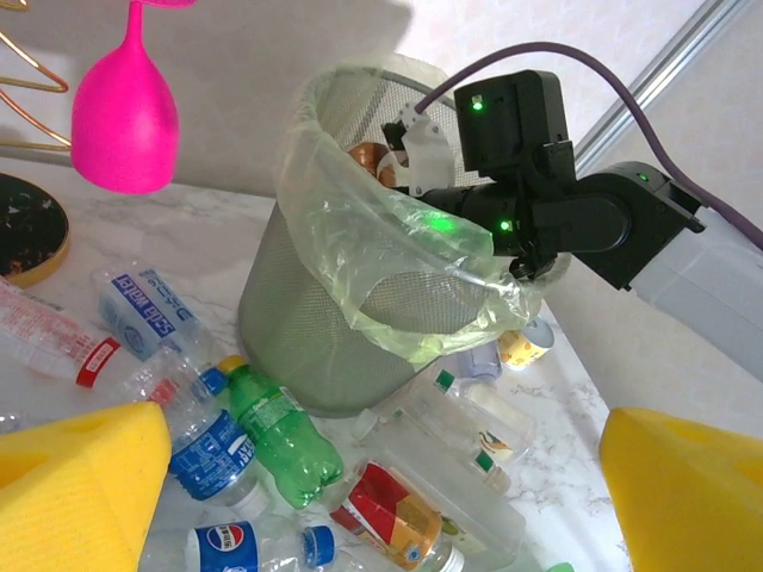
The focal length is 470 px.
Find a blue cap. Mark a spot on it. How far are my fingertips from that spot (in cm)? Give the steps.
Where the fingertips would meet: pixel (384, 429), depth ≈ 9.5 cm
Blue cap: pixel (318, 536), depth ≈ 39.0 cm
Forward = object depth - fingertip depth = 39.0 - 9.5 = 29.5 cm
Right of the fingertips ≈ -5.2 cm
Down from the fingertips ≈ 18.3 cm
Distance = √(forward² + right² + down²) = √(29.5² + (-5.2)² + 18.3²) = 35.1 cm
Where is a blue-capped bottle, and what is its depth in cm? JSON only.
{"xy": [271, 542], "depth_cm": 35.7}
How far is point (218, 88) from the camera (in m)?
0.565
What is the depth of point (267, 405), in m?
0.428
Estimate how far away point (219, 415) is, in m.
0.391
